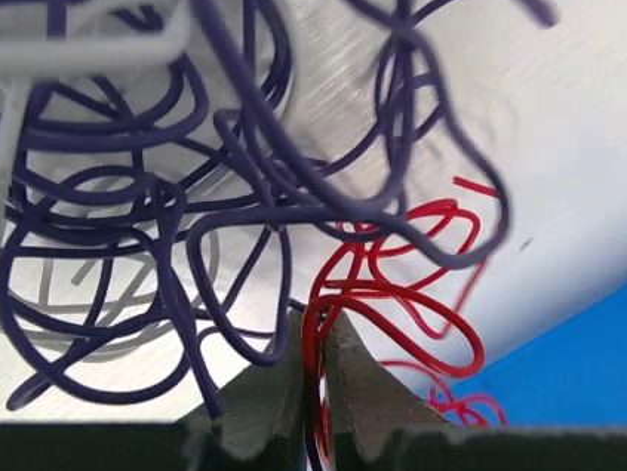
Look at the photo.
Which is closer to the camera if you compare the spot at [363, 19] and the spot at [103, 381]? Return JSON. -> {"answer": "spot at [363, 19]"}
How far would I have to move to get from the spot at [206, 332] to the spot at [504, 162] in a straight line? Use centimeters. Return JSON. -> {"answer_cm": 9.7}
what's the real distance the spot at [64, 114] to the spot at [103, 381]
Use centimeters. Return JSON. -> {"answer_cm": 9.7}
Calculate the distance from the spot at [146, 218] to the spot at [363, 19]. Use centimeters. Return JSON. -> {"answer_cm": 5.6}
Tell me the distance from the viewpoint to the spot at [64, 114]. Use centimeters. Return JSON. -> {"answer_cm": 10.4}
